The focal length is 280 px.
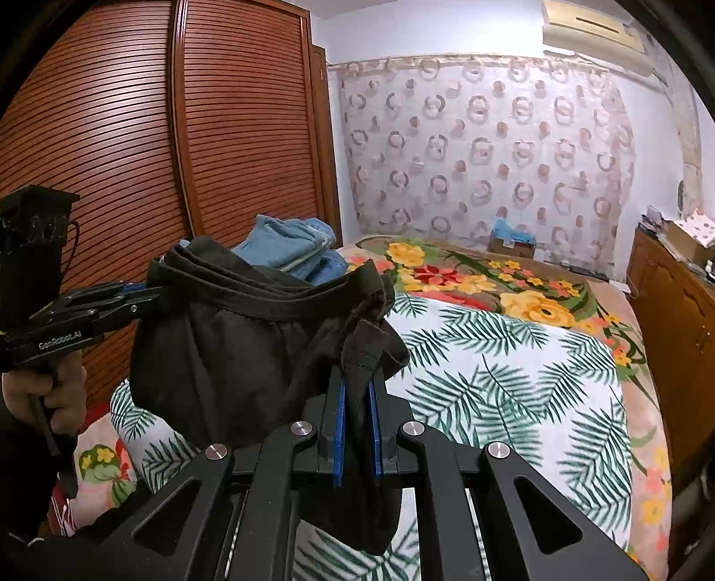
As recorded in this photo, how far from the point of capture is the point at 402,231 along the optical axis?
2185 mm

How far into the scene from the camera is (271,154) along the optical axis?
3.290ft

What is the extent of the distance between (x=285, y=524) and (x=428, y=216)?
6.977 ft

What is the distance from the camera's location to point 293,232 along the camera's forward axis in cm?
44.9

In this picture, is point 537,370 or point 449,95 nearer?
point 537,370

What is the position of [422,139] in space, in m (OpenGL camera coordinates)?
(0.459, 1.076, -1.759)

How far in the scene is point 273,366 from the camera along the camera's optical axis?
0.162m

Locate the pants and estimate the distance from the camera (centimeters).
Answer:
[233, 353], 16.3 centimeters

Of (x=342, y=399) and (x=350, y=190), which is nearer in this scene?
(x=342, y=399)

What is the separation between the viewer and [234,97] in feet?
2.508

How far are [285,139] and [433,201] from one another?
122.9cm

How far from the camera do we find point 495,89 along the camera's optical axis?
132.7 centimetres

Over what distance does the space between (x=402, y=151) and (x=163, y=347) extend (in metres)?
2.067

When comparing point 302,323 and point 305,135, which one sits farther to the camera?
point 305,135

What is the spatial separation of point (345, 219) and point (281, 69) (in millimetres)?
1563

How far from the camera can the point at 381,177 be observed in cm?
206.0

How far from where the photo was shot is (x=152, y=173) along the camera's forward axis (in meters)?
0.624

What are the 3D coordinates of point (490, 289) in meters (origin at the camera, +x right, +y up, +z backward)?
(0.498, 0.010, -0.982)

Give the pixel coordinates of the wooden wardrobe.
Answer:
[134,132]

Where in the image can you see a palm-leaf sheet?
(516, 379)
